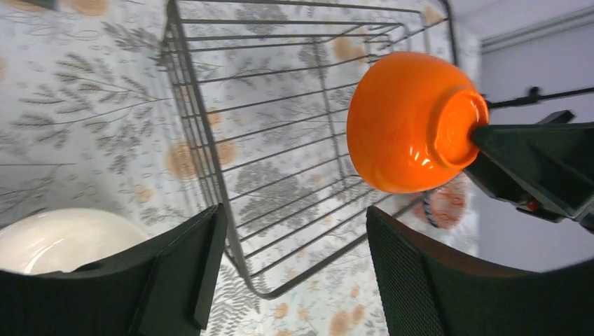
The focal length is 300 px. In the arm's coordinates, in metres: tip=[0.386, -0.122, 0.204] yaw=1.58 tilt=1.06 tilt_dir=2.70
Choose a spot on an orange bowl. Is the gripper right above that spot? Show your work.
Orange bowl: at (417, 108)
Where the gripper would land: (179, 194)
Offset right in the image ~ 0.093 m
Offset up in the image ~ 0.062 m
Image right, in the arm's axes = (cos(yaw), sin(yaw)) = (cos(1.58), sin(1.58)) = (-0.009, 1.000)
Image up, in the arm's axes = (-sin(yaw), cos(yaw)) = (-1.000, -0.009)
Move = offset right * image right + offset up * image up = 0.093 * (-0.009, 1.000) + 0.062 * (-1.000, -0.009) = (-0.063, 0.092) m
Goal = tip + move = (0.386, -0.122) + (-0.063, 0.092) = (0.323, -0.030) m
Length of the move = sqrt((-0.063)**2 + 0.092**2) = 0.112 m
Lined up (within 0.02 m)? 0.112 >= 0.02, so no
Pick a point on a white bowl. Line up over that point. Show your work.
White bowl: at (60, 239)
Where the gripper would land: (179, 194)
Offset right in the image ~ -0.094 m
Offset up in the image ~ -0.032 m
Image right, in the arm's axes = (cos(yaw), sin(yaw)) = (cos(1.58), sin(1.58)) = (-0.009, 1.000)
Image up, in the arm's axes = (-sin(yaw), cos(yaw)) = (-1.000, -0.009)
Move = offset right * image right + offset up * image up = -0.094 * (-0.009, 1.000) + (-0.032) * (-1.000, -0.009) = (0.033, -0.094) m
Goal = tip + move = (0.386, -0.122) + (0.033, -0.094) = (0.419, -0.216) m
Length of the move = sqrt(0.033**2 + (-0.094)**2) = 0.100 m
Lined up to begin with (within 0.02 m)? 0.100 >= 0.02, so no
